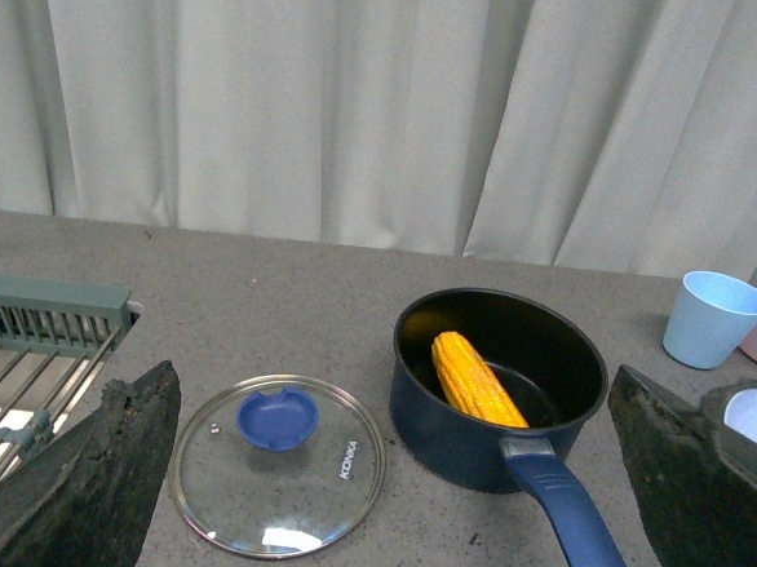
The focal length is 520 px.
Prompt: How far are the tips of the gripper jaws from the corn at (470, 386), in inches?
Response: Close to 12.9 inches.

